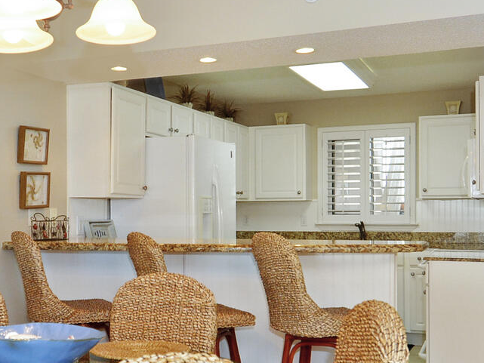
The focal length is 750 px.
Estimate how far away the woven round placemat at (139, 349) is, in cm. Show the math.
Endpoints: (89, 353), (188, 347)
Real size ≈ 29.2 cm
Size in the image = √((188 - 89)² + (353 - 347)²) = 99 px
Depth = focal length × real size / size in the image = 750 × 29.2 / 99 = 221.2 cm
